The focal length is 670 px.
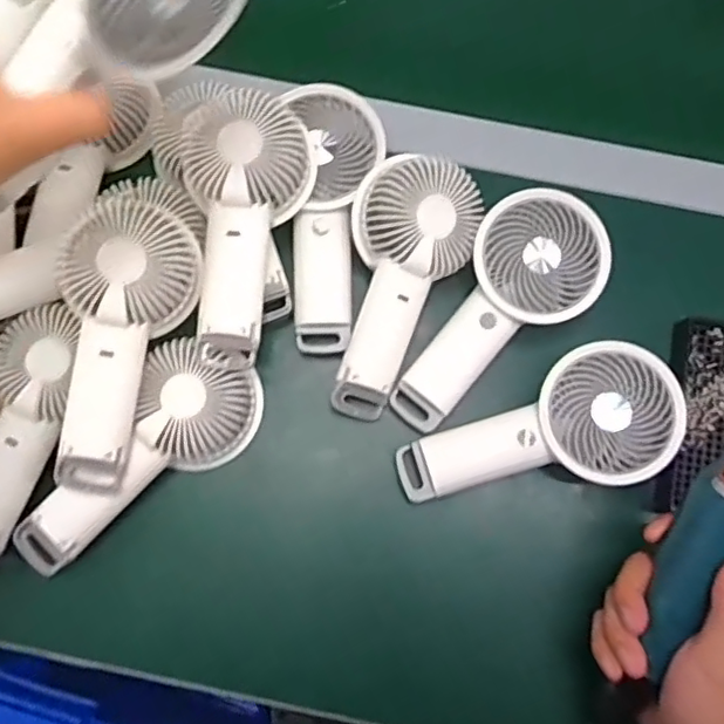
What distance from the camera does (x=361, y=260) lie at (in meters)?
0.470

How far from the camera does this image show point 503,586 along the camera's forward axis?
0.451 m

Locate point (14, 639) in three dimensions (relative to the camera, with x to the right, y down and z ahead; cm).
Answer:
(-22.8, 18.2, 43.8)

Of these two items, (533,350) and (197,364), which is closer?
(197,364)

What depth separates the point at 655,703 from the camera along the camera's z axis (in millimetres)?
393

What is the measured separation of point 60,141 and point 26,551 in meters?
0.269

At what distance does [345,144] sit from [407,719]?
38.8 cm

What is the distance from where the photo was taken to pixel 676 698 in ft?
1.246

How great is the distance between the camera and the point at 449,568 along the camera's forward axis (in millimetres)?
454

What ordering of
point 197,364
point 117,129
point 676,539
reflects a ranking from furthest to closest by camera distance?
point 117,129, point 197,364, point 676,539

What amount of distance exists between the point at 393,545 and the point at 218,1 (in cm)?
34.0

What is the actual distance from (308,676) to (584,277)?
32.4cm

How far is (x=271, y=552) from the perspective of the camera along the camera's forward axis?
457 millimetres

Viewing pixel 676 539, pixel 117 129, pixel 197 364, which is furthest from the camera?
pixel 117 129

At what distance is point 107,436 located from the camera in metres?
0.410

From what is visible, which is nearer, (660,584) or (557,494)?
(660,584)

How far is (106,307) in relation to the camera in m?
0.406

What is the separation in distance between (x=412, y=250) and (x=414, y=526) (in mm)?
188

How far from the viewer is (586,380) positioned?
0.436 m

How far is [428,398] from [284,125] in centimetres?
20.2

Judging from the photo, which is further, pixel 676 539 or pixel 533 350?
pixel 533 350

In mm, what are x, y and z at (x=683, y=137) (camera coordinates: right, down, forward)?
(266, -186, 552)

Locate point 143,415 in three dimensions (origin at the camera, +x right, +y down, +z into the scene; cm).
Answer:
(-14.0, 3.4, 42.9)
